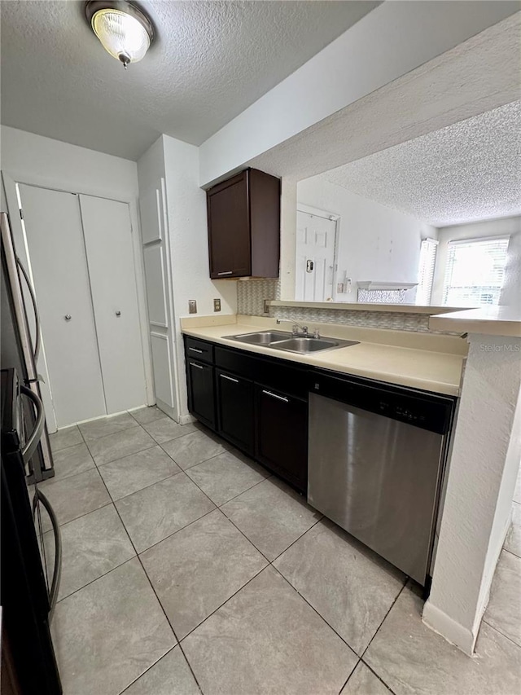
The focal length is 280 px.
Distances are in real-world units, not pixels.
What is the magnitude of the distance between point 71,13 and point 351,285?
10.5ft

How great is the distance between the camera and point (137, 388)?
2961mm

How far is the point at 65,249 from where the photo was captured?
7.87 feet

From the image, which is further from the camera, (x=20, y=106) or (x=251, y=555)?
(x=20, y=106)

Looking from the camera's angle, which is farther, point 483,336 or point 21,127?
point 21,127

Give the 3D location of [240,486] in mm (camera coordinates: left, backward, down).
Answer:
(129, -1808, 894)

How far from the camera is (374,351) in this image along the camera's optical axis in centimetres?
155

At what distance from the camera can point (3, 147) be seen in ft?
6.77

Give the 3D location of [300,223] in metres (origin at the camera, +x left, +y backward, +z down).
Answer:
(-0.42, -2.93, -1.29)

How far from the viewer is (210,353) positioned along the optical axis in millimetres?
2189

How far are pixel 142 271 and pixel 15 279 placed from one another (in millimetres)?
1250

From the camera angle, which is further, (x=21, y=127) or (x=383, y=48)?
(x=21, y=127)

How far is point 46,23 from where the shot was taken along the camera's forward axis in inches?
50.0

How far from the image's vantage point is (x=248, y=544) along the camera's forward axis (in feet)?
4.56

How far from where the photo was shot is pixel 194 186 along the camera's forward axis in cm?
241

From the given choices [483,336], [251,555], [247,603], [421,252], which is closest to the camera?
[483,336]

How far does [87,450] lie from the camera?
221cm

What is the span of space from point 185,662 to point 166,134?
3032 mm

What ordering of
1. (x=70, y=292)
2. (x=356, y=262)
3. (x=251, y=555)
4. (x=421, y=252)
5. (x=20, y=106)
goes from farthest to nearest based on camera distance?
(x=421, y=252) → (x=356, y=262) → (x=70, y=292) → (x=20, y=106) → (x=251, y=555)

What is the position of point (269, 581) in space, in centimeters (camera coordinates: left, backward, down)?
(-4, -122, 102)

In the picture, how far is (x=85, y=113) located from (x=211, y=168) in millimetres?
891

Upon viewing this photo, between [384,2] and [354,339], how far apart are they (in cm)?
156

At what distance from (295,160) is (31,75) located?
159cm
